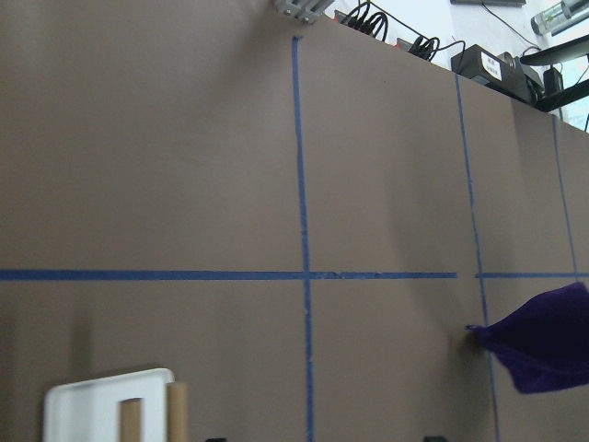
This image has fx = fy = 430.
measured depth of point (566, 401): 0.869 meters
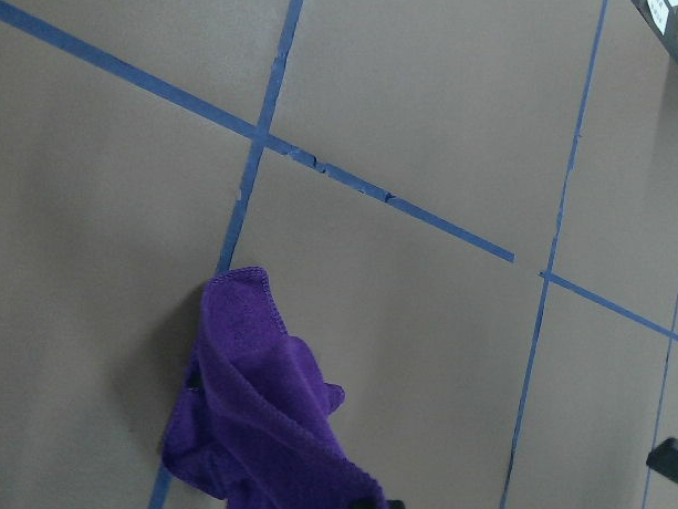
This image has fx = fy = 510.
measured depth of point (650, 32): 0.723 meters
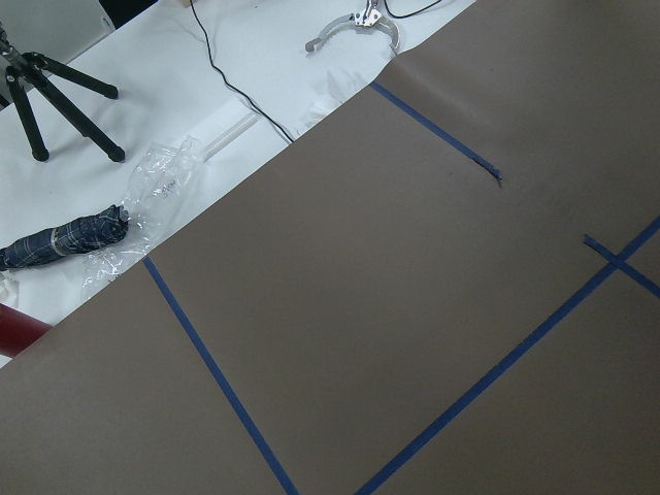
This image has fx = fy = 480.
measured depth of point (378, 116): 0.664 meters
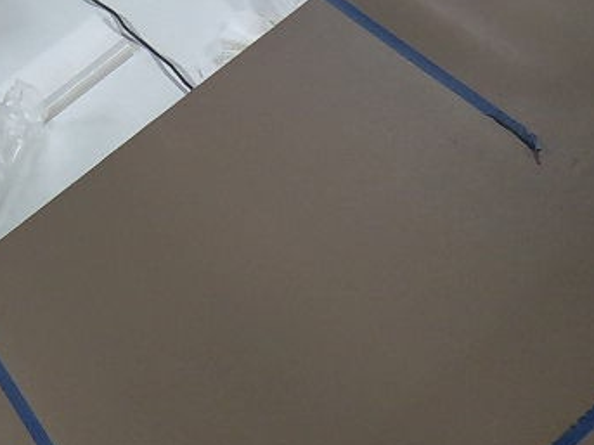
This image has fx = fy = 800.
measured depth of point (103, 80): 0.864 meters
